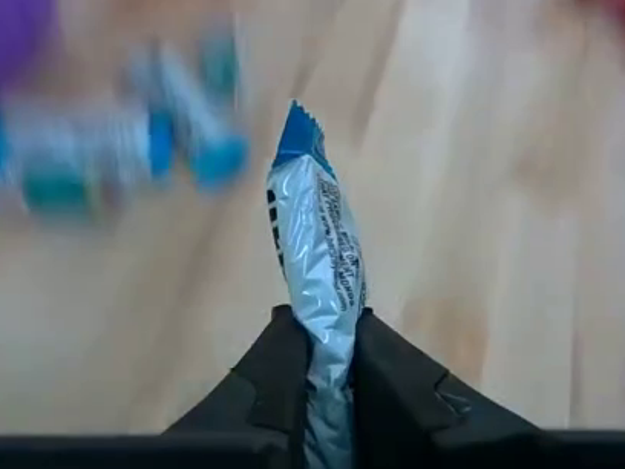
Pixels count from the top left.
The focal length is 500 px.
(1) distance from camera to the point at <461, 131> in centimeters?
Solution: approximately 30.9 centimetres
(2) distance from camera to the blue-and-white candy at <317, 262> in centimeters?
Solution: approximately 9.8 centimetres
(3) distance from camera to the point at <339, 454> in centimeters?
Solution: approximately 8.5 centimetres
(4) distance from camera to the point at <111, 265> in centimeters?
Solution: approximately 22.7 centimetres
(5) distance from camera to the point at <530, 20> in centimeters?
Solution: approximately 37.5 centimetres
